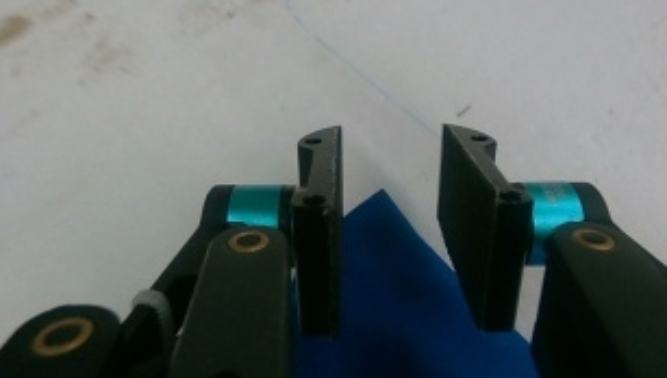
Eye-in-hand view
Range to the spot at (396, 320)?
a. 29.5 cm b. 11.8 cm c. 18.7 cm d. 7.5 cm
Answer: b
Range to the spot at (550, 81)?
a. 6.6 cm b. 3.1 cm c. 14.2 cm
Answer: c
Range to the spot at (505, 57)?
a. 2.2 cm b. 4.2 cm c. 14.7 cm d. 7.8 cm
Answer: c
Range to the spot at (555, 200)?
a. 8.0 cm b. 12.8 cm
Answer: a
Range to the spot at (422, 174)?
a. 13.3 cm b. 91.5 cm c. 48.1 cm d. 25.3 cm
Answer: a
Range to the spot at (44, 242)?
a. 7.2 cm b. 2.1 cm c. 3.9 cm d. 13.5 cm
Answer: d
